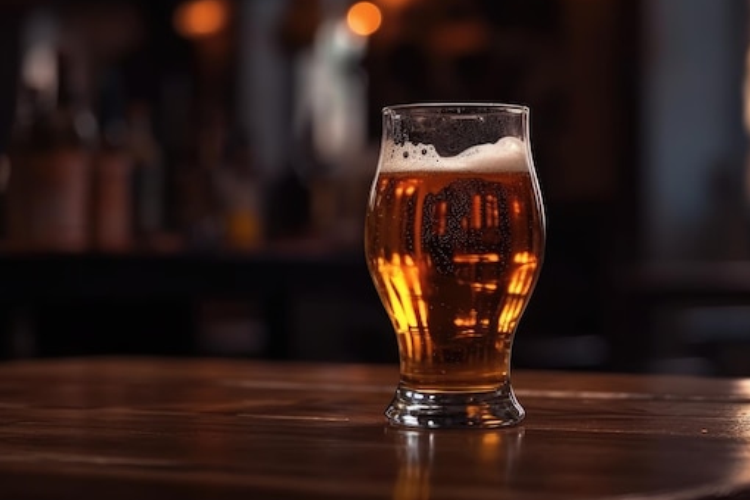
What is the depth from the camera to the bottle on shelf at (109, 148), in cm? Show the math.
Edges: (113, 67), (112, 251)
Physical size across the line of sight ≈ 21.0 cm
Apparent size = √((113 − 112)² + (251 − 67)²) = 184 px
Focal length ≈ 2380 px
Distance from the camera = focal length × physical size ÷ apparent size = 2380 × 21.0 ÷ 184 = 271.6 cm
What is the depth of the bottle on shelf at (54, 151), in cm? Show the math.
Edges: (53, 59), (51, 250)
Physical size across the line of sight ≈ 20.6 cm
Apparent size = √((53 − 51)² + (250 − 59)²) = 191 px
Distance from the camera = focal length × physical size ÷ apparent size = 2380 × 20.6 ÷ 191 = 256.7 cm
